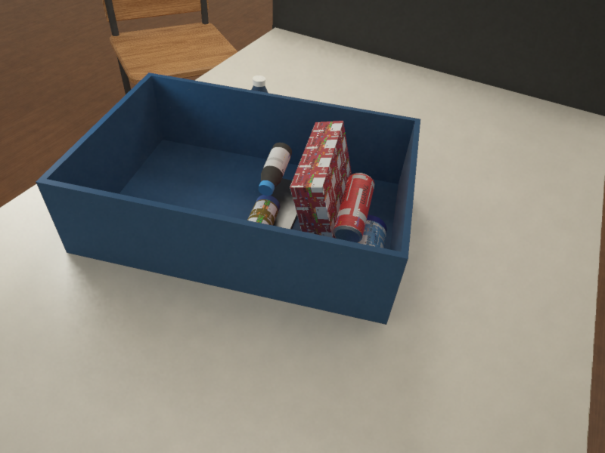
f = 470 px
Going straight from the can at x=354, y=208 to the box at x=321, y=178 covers nine centimetres.
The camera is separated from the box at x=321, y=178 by eighty centimetres.
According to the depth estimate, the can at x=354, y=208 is eighty-four centimetres from the camera.
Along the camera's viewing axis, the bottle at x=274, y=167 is ninety-three centimetres out.
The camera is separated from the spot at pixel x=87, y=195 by seventy-five centimetres.
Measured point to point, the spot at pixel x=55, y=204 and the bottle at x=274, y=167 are thirty-nine centimetres apart.
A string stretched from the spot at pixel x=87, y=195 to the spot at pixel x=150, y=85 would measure thirty-nine centimetres.
